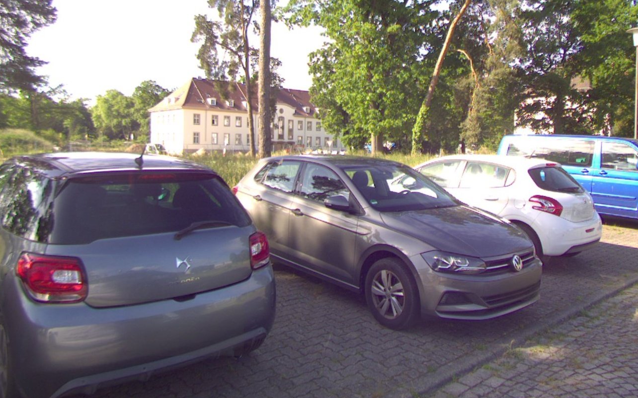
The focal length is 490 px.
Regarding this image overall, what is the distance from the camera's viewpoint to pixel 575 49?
47.5 meters

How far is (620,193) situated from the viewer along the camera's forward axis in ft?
33.6

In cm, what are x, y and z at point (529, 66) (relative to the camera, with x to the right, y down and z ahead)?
(2090, -1257, 4741)

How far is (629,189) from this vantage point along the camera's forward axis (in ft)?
33.3

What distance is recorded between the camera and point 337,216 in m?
4.95

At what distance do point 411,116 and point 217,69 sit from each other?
873 inches

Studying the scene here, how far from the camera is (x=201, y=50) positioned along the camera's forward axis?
50.4 metres

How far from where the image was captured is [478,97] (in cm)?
3747

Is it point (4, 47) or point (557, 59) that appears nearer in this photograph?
point (4, 47)

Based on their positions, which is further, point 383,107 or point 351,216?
point 383,107

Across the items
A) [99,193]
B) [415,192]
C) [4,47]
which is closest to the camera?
[99,193]

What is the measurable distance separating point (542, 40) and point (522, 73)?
3426 mm

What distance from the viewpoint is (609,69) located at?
53.7 meters

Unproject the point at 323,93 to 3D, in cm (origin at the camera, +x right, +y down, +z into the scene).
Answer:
(62, -1405, 6739)

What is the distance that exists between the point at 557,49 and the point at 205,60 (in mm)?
35173

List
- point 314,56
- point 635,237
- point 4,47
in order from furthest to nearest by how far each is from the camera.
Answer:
point 314,56 → point 4,47 → point 635,237

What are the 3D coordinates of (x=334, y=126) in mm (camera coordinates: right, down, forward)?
(2313, -9969, 69725)

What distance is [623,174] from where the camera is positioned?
10.2 metres

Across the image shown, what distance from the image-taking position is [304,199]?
539 cm

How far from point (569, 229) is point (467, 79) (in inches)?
1376

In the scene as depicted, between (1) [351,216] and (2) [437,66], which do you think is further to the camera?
(2) [437,66]

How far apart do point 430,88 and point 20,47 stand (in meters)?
33.6

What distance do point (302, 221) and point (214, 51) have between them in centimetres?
5050
